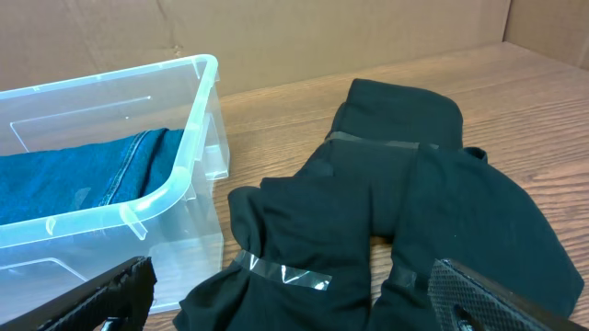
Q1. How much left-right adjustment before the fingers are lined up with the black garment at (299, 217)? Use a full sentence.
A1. The side-to-side move that centers the gripper on the black garment at (299, 217) is 6mm to the right.

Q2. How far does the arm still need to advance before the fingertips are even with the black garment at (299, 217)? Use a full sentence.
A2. The axial distance from the jaws to the black garment at (299, 217) is 145mm.

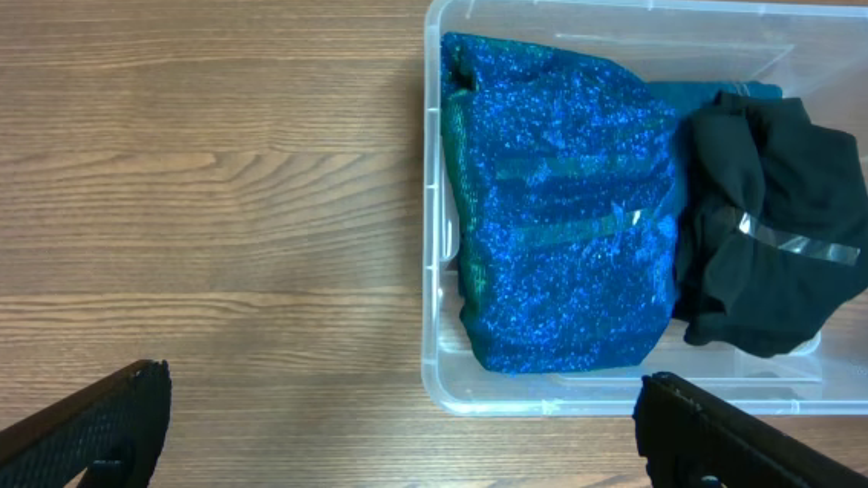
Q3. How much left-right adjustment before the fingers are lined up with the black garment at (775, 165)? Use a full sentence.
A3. The side-to-side move that centers the gripper on the black garment at (775, 165) is 259mm to the right.

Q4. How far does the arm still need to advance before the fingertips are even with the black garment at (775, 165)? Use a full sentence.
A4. The axial distance from the jaws to the black garment at (775, 165) is 256mm.

